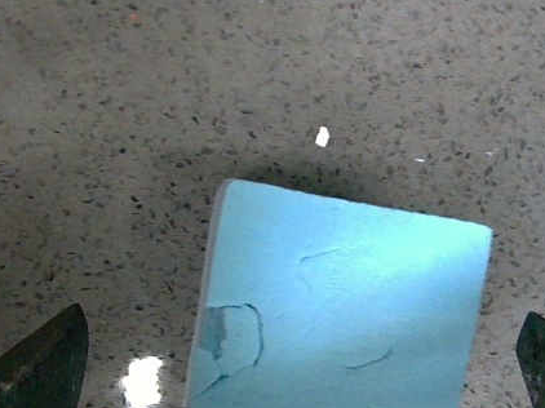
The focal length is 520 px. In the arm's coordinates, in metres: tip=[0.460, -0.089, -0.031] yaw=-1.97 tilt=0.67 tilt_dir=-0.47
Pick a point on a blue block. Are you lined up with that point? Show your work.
Blue block: at (337, 319)
Where the gripper would land if lowered vertically: (302, 326)
Gap right in the picture ≈ 0.008 m
Gap up in the picture ≈ 0.002 m
Picture right, in the arm's axes = (cos(yaw), sin(yaw)) = (cos(-1.97), sin(-1.97)) = (-0.389, -0.921)
Picture up, in the arm's axes = (-sin(yaw), cos(yaw)) = (0.921, -0.389)
Move = gap right × picture right + gap up × picture up = 0.008 × (-0.389, -0.921) + 0.002 × (0.921, -0.389) = (-0.001, -0.008) m
Target = tip + move = (0.460, -0.089) + (-0.001, -0.008) = (0.459, -0.097) m
Distance to move = √((-0.001)² + (-0.008)²) = 0.008 m
Lined up (within 0.02 m)? 0.008 < 0.02, so yes
